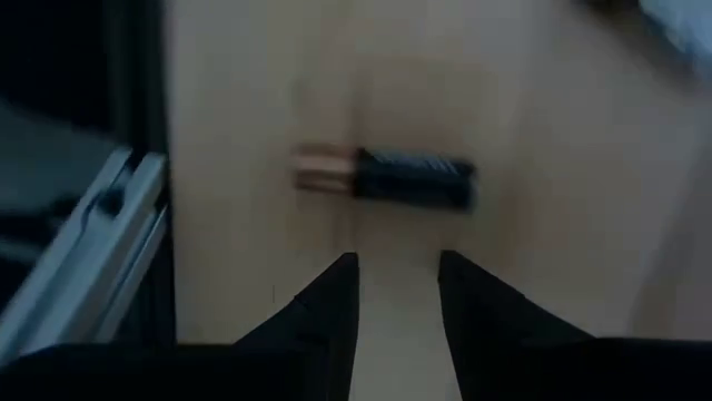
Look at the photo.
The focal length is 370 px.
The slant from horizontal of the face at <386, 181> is 7°.
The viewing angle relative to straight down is 18°.
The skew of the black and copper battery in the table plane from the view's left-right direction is 4°.
